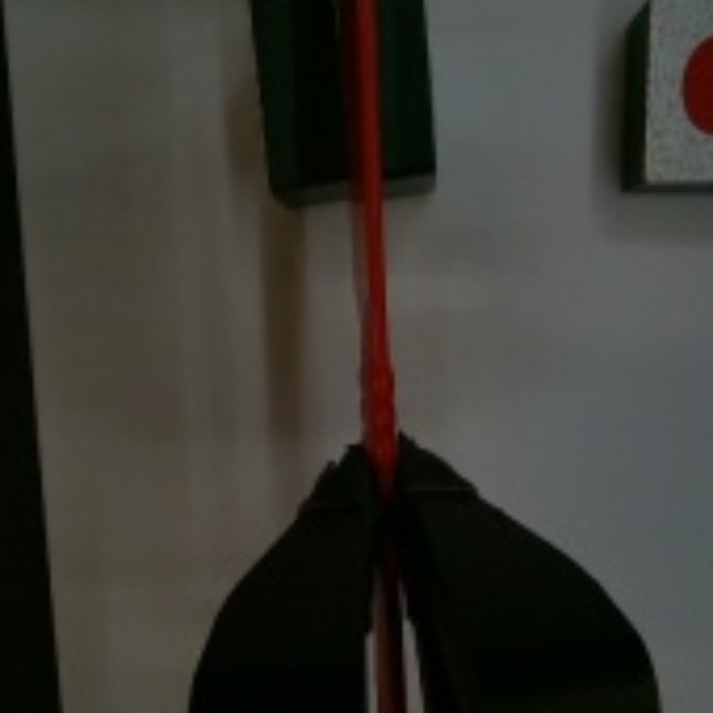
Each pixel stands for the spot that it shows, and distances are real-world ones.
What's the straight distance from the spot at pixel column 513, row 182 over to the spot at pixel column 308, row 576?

14.4 cm

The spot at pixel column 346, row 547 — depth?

9.7 cm

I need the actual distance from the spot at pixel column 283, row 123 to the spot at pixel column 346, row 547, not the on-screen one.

10.2 cm

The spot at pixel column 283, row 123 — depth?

17.2 cm

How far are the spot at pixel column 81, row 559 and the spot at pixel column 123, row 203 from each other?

9.0 cm

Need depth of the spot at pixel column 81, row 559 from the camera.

21.8 cm

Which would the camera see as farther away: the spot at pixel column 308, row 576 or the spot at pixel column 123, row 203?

The spot at pixel column 123, row 203

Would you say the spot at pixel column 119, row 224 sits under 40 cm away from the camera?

Yes

